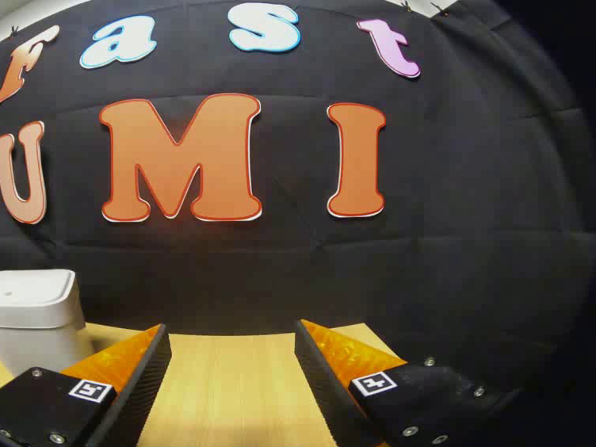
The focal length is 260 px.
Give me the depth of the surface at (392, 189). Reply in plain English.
85.5 centimetres or so.
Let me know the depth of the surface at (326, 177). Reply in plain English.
78.0 centimetres.
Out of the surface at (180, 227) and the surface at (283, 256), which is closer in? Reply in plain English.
The surface at (180, 227) is closest.
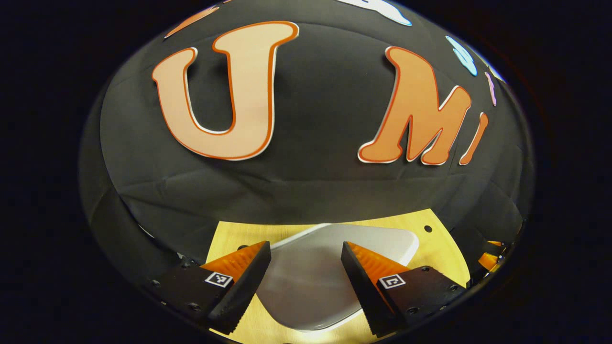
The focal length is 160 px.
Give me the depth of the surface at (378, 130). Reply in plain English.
26.0 centimetres or so.
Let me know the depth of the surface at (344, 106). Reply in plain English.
22.5 centimetres.
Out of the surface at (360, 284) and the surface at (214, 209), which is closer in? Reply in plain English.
The surface at (360, 284) is closest.
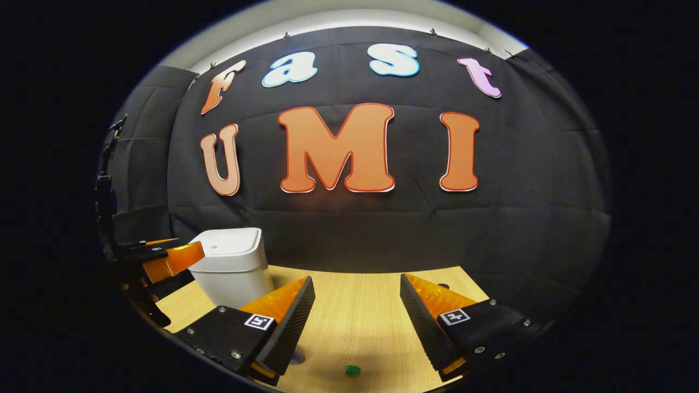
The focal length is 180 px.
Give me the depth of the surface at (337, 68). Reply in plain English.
52.1 centimetres or so.
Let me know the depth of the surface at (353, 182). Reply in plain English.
62.5 centimetres.
